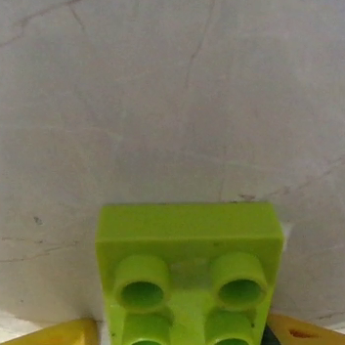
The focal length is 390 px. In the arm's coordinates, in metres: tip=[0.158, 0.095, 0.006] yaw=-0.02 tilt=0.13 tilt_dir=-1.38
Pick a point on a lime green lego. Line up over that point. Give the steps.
Lime green lego: pixel (188, 287)
Going straight down, the gripper lands at: (174, 336)
Gap right in the image ~ 0.002 m
Gap up in the image ~ 0.027 m
Image right, in the arm's axes = (cos(yaw), sin(yaw)) = (cos(-0.02), sin(-0.02)) = (1.000, -0.020)
Image up, in the arm's axes = (-sin(yaw), cos(yaw)) = (0.020, 1.000)
Move = gap right * image right + gap up * image up = 0.002 * (1.000, -0.020) + 0.027 * (0.020, 1.000) = (0.003, 0.027) m
Goal = tip + move = (0.158, 0.095) + (0.003, 0.027) = (0.161, 0.122) m
Distance to move = sqrt(0.003**2 + 0.027**2) = 0.027 m
Lined up before the move (within 0.02 m)? 0.027 >= 0.02, so no
